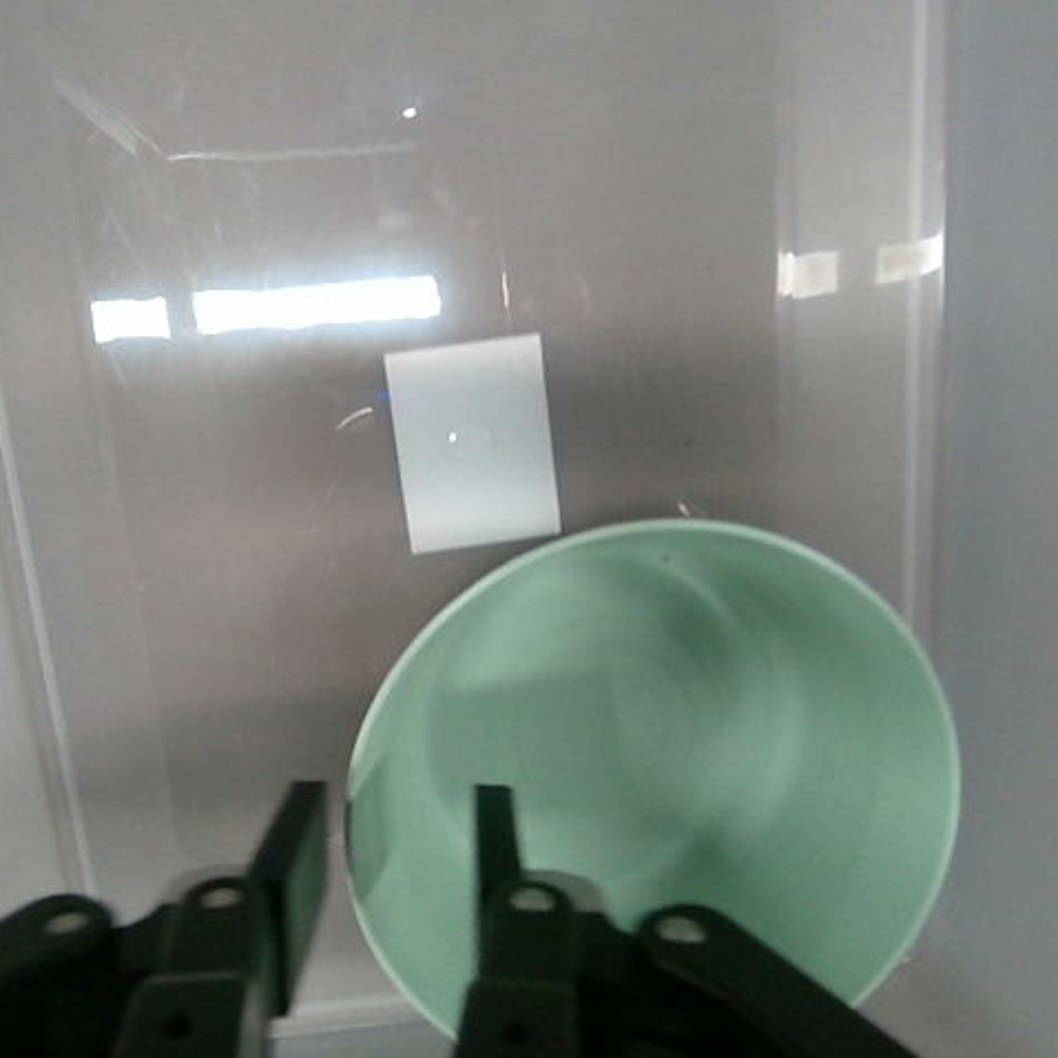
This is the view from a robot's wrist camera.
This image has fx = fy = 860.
Does a 2 centimeters opening suffice to grasp the white label across its width?
No.
What's the camera depth reading for the white label?
Depth: 19.6 centimeters.
Find the distance between the white label near (x=479, y=439) and the pale green bowl near (x=689, y=755).
Roughly 9.5 centimeters in a straight line.
